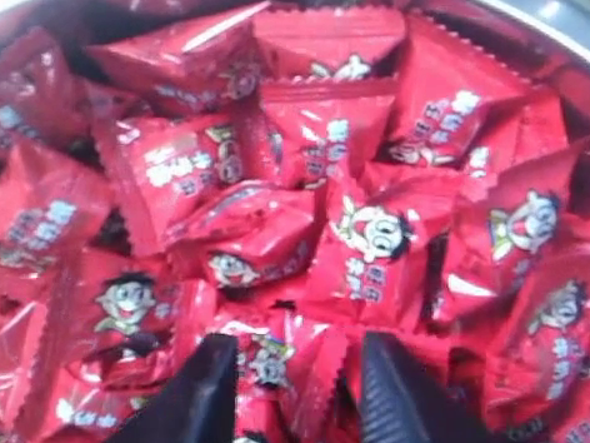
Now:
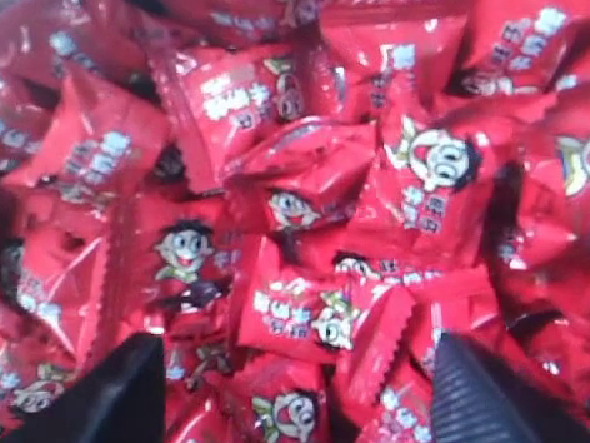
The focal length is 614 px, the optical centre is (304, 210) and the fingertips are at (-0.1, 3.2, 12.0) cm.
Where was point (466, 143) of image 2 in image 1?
[399, 218]
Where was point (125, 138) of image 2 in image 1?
[71, 207]
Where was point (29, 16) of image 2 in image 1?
out of view
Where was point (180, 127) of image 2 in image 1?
[123, 193]
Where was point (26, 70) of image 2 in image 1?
out of view
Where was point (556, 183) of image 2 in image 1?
[485, 249]
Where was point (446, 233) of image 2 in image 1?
[387, 301]
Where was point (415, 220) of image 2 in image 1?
[359, 290]
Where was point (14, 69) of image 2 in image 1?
out of view
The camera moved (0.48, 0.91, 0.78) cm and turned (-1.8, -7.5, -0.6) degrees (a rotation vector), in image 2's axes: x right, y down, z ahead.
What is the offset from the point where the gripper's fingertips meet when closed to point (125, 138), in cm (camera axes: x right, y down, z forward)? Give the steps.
Same point in image 1: (71, 207)
Lens distortion: small
Corrected for the turn = (71, 207) rotated by (1.8, 7.5, 0.6) degrees = (159, 186)
Parallax in y = 186 - 138 = 48 px
Pixels from centre = 186 - 210 = -24 px
Depth = (focal length × move down - pixels from centre × move ahead) / parallax = (614 × 0.91 - (-24) × 0.78) / 48 = (558.74 - (-18.72)) / 48 = 577.46 / 48 = 12.0 cm
Right of the camera = (x - centre x) × depth / focal length = (125 - 304) × 12.0 / 614 = -3.5 cm
Down from the camera = (y - centre y) × depth / focal length = (138 - 210) × 12.0 / 614 = -1.4 cm
From the fingertips = (right, down, depth) - fingertips = (-3.5, -1.4, 12.0) - (-0.1, 3.2, 12.0) = (-3.4, -4.6, 0.0) cm
If I closed now, would that point be between the fingertips? no
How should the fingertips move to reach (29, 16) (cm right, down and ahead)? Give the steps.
Same point in image 1: out of view, so can't triangulate
Depth ≈ 11.4 cm
Right of the camera = (x - centre x) × depth / focal length = (29 - 304) × 11.4 / 614 = -5.1 cm
Down from the camera = (y - centre y) × depth / focal length = (16 - 210) × 11.4 / 614 = -3.6 cm
From the fingertips = (right, down, depth) - fingertips = (-5.1, -3.6, 11.4) - (-0.1, 3.2, 12.0) = (-5.0, -6.8, -0.6) cm
If I closed now, would that point be between the fingertips? no
